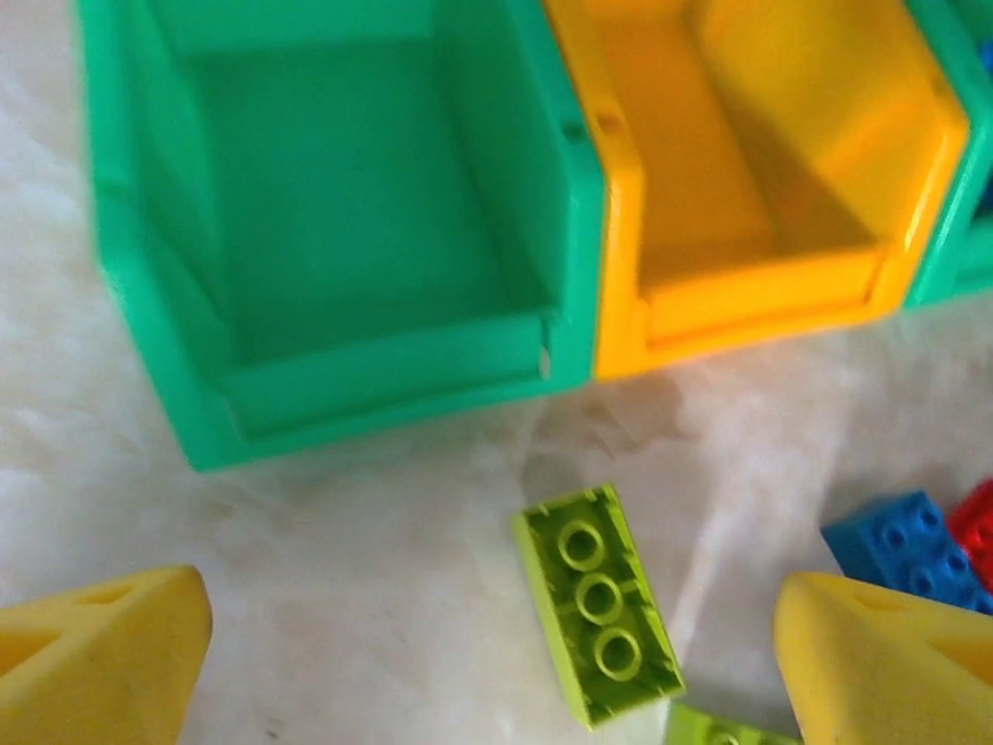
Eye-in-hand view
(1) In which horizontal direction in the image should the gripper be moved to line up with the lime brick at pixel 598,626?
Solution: right
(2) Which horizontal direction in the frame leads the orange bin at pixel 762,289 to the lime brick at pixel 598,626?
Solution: left
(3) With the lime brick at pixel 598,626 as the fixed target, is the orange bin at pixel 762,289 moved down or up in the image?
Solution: down
